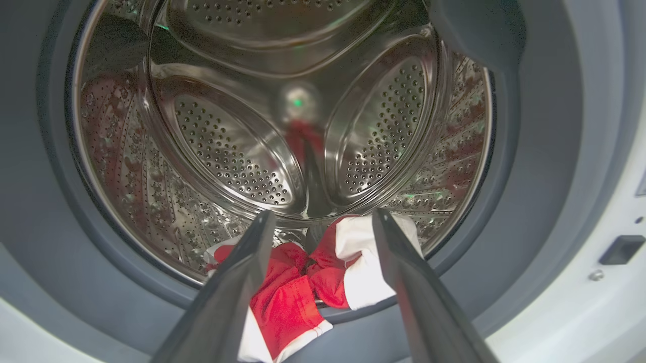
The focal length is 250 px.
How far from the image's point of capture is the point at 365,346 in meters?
0.20

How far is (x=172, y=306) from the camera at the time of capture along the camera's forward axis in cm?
22.1

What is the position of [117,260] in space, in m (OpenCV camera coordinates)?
(-0.186, 0.058, 0.215)

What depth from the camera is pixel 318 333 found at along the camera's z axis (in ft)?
0.68

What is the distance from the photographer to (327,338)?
0.689 feet

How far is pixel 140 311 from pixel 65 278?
6.0 centimetres

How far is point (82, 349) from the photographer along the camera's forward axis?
168mm

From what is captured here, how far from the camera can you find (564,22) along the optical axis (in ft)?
0.29

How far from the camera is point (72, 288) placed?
0.17 m

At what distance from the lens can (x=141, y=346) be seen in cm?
18.4

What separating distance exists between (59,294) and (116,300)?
0.04 meters

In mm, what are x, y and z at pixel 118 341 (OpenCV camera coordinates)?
(-153, 108, 175)

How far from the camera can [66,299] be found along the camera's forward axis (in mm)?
163

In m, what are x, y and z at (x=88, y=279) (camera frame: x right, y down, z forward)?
(-0.186, 0.066, 0.186)
